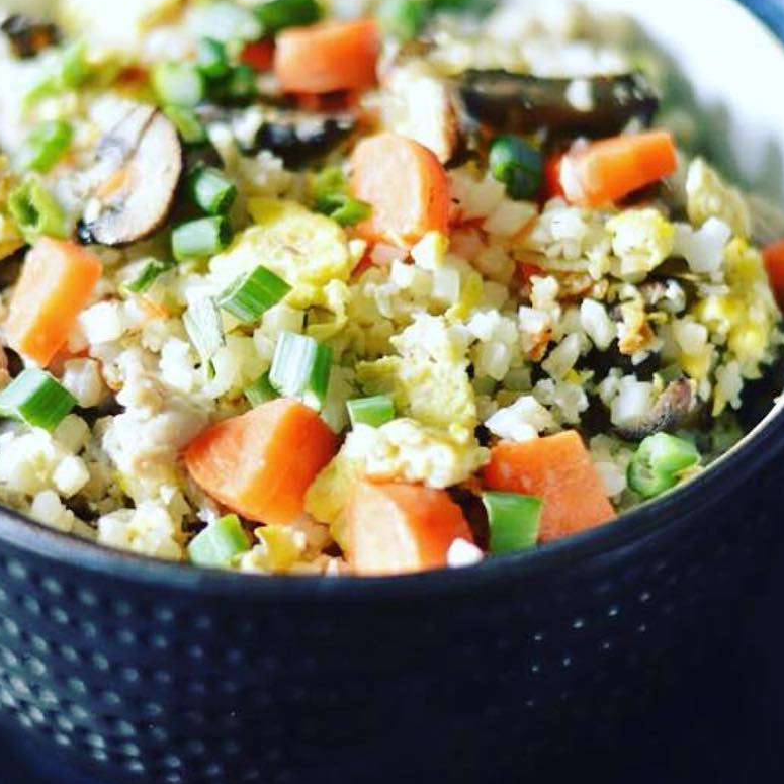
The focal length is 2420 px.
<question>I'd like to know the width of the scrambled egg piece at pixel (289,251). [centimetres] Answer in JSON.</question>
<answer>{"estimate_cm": 1.6}</answer>
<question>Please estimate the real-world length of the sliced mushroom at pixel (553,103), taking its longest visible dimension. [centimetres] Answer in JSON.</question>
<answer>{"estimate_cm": 2.8}</answer>
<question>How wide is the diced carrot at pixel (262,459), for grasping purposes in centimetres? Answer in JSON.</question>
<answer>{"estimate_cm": 1.9}</answer>
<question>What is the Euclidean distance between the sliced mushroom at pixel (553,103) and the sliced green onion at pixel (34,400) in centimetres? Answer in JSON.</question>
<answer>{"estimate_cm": 8.8}</answer>
